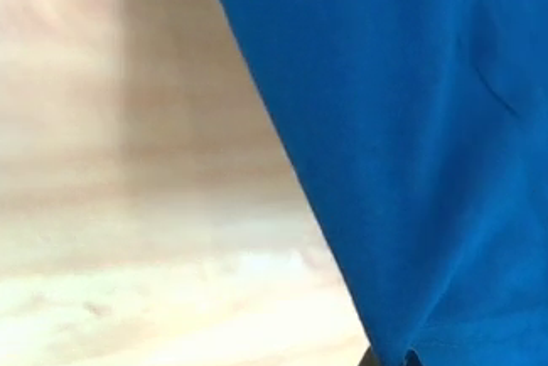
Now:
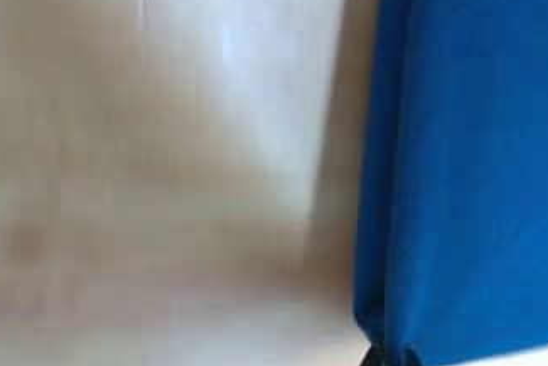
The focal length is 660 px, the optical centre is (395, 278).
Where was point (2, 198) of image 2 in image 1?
out of view
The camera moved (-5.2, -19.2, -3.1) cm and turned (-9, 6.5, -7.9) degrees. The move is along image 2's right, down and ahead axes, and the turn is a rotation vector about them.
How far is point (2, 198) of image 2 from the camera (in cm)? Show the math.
Match in image 1: out of view, so can't triangulate
Estimated depth ≈ 10.1 cm
